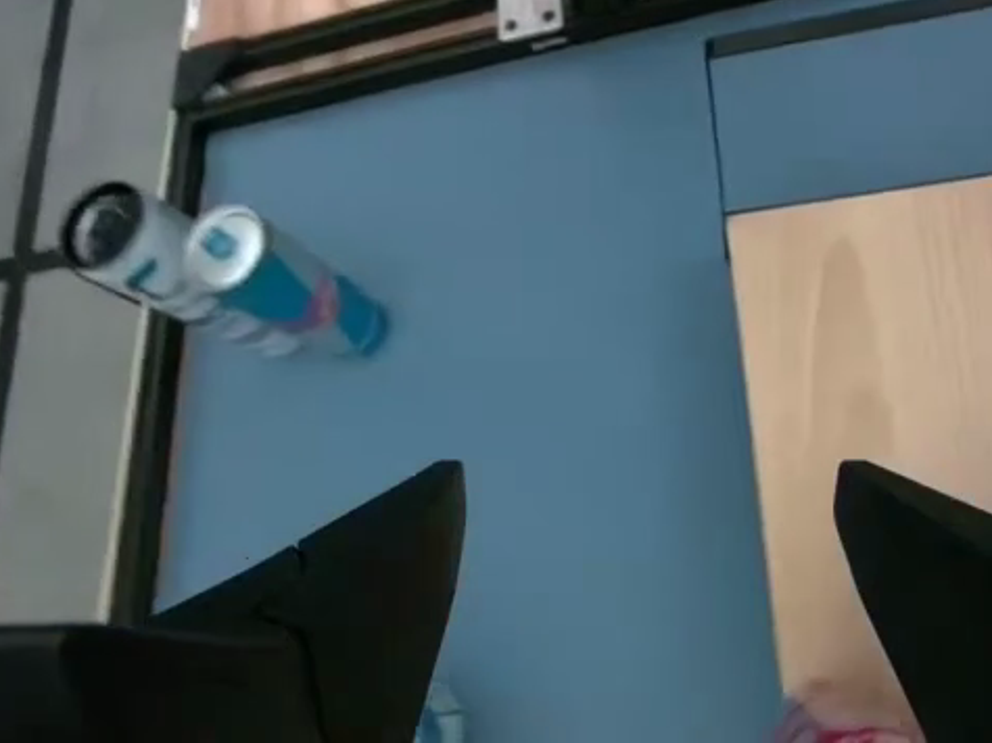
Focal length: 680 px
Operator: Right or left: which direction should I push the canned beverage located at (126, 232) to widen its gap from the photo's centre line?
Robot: left
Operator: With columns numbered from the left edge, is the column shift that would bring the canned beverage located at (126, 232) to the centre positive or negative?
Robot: positive
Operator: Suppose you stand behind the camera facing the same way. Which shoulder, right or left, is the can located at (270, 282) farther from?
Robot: right
